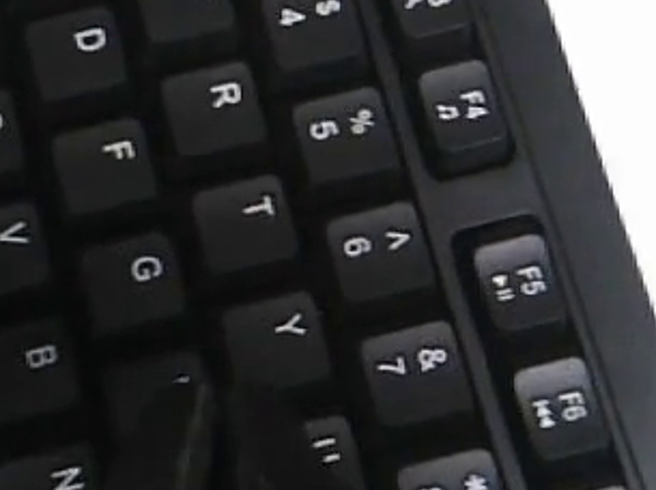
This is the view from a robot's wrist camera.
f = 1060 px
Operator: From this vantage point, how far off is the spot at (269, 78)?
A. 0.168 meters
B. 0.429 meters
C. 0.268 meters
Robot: A
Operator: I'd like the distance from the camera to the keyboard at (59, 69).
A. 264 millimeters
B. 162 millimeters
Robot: B
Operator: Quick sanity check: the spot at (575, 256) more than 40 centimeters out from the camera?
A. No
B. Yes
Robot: A
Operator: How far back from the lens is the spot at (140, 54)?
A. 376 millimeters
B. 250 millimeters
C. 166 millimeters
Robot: C
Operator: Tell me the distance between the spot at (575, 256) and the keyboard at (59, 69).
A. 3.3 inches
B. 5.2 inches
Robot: A
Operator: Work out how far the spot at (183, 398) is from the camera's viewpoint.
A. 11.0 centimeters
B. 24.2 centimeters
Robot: A
